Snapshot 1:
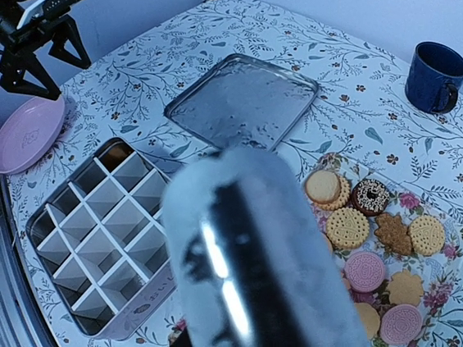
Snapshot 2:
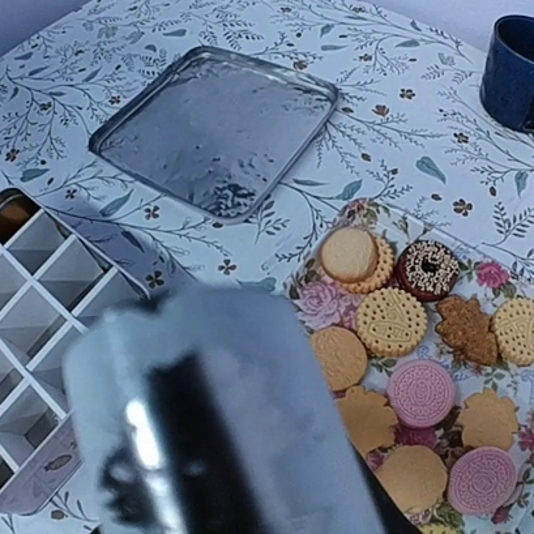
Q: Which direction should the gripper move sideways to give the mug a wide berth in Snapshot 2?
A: left
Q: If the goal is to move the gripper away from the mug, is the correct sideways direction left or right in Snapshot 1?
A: left
